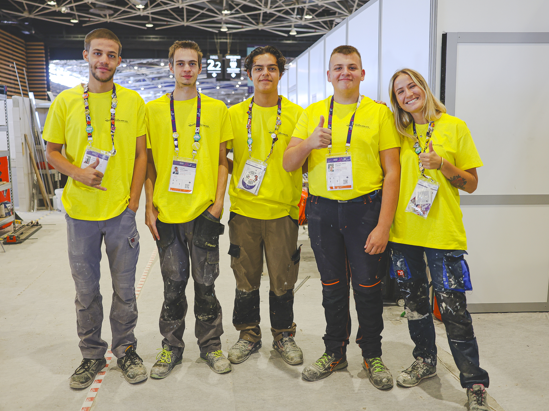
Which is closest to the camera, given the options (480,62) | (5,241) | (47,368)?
(47,368)

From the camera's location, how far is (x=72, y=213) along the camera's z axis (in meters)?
2.14

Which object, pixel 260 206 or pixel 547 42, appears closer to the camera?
pixel 260 206

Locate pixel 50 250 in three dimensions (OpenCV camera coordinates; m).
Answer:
(-2.80, 0.57, 5.19)

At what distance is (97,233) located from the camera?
2196mm

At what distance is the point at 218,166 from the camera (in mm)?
2336

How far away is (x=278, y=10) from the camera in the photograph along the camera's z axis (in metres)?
13.6

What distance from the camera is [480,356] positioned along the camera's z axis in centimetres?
254

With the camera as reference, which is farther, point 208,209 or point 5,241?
point 5,241

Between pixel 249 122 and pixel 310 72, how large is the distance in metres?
5.11

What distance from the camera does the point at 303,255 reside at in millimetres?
4953

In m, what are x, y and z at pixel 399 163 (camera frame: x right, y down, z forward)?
(0.63, -0.21, 2.10)

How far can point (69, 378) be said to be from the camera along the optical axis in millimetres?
2343

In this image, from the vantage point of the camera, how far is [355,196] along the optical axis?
2078 mm

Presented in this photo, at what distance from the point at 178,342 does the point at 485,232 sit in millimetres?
2315

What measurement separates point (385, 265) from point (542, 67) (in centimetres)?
182

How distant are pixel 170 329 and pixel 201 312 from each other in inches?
7.8

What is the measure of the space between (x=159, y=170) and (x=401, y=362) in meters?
1.80

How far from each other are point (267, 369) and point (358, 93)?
5.37 ft

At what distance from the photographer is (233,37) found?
48.1ft

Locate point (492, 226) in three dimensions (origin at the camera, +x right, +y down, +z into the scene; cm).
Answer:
(162, 16, 309)

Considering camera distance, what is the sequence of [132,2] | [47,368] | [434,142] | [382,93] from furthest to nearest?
1. [132,2]
2. [382,93]
3. [47,368]
4. [434,142]

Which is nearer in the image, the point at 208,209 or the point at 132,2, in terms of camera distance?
the point at 208,209
